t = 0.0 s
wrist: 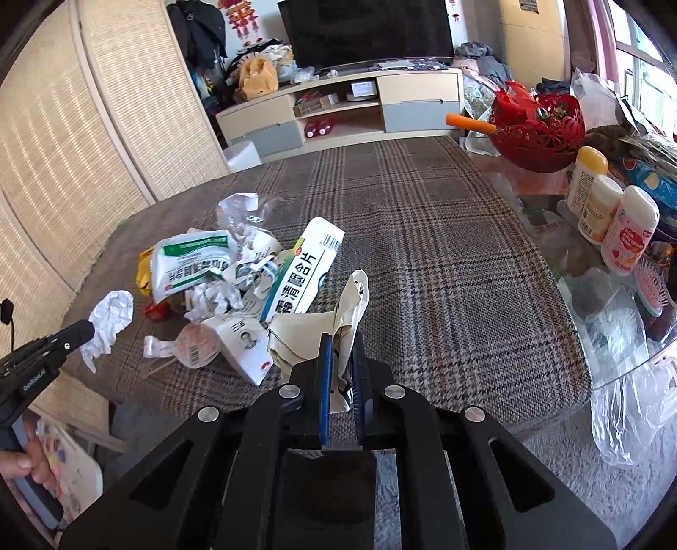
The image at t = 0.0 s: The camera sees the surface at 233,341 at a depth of 18 centimetres.
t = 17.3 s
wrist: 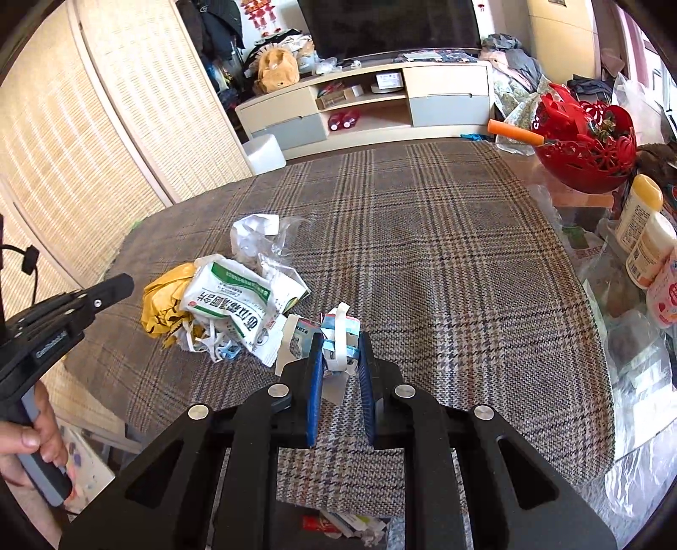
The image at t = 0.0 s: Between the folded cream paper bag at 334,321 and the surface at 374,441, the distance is 8 centimetres.
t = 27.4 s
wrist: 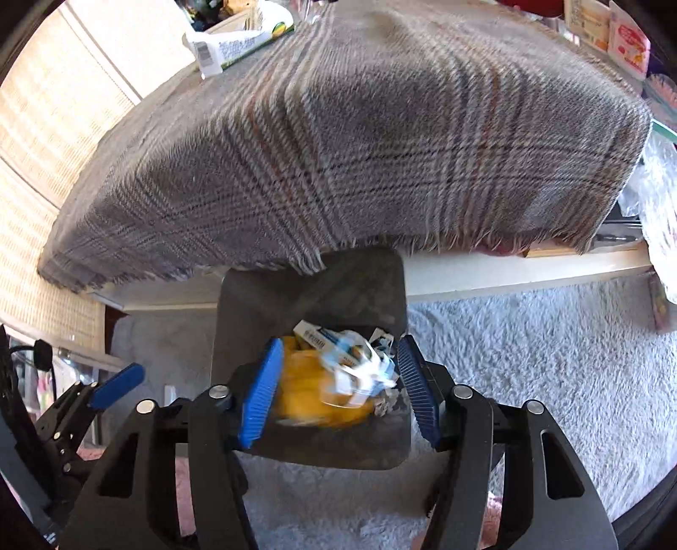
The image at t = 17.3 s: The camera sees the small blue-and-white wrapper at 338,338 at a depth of 11 centimetres.
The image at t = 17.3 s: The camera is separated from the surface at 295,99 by 119 centimetres.
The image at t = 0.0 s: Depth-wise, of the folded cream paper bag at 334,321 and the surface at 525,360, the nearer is the folded cream paper bag at 334,321.
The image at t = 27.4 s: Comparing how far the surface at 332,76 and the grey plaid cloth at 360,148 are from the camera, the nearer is the surface at 332,76.
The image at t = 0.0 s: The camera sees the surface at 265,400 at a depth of 7 centimetres.
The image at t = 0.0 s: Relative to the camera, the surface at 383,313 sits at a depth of 23 centimetres.
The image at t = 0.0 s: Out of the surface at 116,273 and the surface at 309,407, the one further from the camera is the surface at 116,273.
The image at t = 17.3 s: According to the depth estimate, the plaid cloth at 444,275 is 24 centimetres from the camera.
